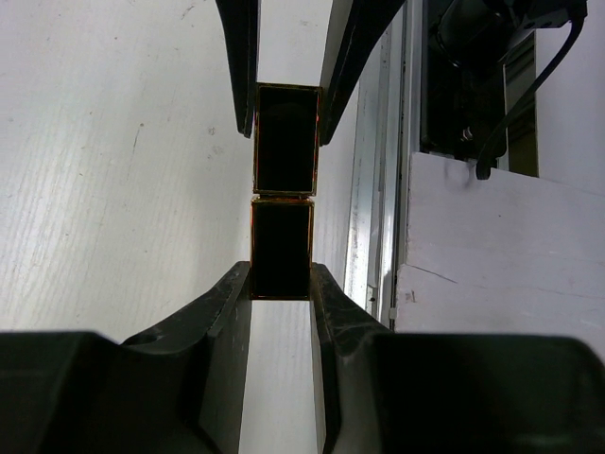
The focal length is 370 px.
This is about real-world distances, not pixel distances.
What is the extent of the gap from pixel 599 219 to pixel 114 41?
41.2cm

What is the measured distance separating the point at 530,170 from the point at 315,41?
8.31 inches

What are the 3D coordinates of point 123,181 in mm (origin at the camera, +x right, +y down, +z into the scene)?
(-115, -33, 248)

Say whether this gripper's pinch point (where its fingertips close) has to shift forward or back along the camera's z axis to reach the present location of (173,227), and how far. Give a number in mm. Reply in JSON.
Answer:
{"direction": "forward", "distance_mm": 97}

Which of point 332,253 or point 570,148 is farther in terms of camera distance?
point 570,148

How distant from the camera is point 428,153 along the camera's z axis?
293mm

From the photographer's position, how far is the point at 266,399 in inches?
9.13

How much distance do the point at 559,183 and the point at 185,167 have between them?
0.306 meters

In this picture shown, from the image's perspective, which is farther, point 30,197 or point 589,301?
point 589,301

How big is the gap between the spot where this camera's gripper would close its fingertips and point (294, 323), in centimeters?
10.6

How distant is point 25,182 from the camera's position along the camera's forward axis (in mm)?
237

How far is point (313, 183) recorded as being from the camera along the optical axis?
131 millimetres

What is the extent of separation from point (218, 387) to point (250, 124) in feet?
0.286

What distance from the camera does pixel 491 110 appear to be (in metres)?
0.305

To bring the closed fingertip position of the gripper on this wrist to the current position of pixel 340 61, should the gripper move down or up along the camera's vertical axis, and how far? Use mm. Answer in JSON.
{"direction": "up", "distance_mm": 65}

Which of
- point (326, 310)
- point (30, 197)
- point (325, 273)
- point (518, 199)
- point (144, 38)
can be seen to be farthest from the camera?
point (518, 199)

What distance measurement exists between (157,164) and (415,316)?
0.680ft

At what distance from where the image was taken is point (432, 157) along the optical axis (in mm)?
288

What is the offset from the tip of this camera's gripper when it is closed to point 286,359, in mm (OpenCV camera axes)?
(0, 67, 90)

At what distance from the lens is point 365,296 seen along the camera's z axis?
0.851 feet

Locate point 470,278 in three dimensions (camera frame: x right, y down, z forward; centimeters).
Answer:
(12.9, 3.5, 27.2)

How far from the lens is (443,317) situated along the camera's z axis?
0.261 metres

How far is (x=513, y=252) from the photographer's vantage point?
28.4 cm

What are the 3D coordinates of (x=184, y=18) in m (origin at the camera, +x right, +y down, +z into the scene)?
(-0.085, -0.164, 0.284)

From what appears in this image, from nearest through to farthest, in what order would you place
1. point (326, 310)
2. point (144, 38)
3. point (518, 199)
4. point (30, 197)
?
point (326, 310)
point (30, 197)
point (144, 38)
point (518, 199)

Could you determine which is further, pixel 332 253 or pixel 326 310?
pixel 332 253

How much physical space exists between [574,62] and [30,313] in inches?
19.16
